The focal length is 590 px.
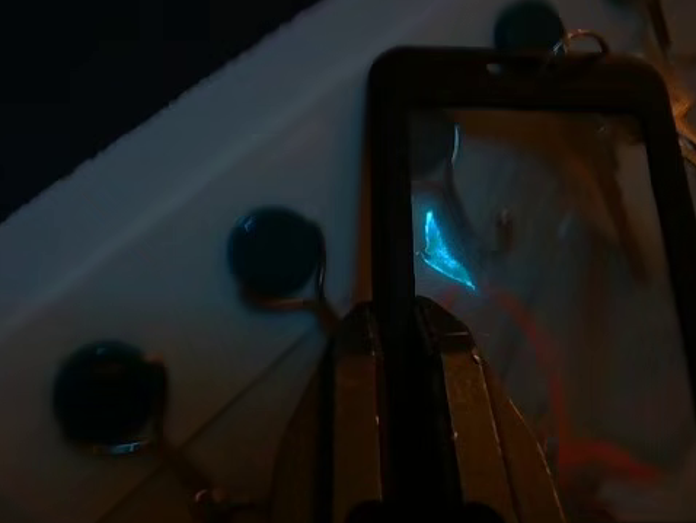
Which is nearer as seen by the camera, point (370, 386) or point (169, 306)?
point (370, 386)

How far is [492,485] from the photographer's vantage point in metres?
0.068

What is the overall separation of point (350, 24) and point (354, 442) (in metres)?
0.096

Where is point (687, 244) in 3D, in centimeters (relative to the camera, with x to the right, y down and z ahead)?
(7.5, -0.4, 12.6)

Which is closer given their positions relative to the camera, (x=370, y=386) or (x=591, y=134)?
(x=370, y=386)

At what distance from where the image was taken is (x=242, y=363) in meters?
0.120

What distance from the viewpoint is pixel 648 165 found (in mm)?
130

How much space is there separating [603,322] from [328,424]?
77 mm

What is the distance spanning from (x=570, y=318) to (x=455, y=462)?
6.9 cm

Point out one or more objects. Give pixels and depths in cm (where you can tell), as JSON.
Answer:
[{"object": "dark hook knob", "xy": [527, 24], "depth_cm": 14.2}, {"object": "small ring", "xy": [581, 42]}]

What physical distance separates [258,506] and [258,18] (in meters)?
0.104

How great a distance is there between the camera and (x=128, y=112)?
119 millimetres

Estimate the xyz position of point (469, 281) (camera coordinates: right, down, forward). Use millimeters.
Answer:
(26, 4, 127)

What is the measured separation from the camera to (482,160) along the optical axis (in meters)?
0.130

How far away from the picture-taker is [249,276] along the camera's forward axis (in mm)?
121

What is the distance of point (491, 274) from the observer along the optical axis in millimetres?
129

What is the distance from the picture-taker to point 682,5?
0.178 meters
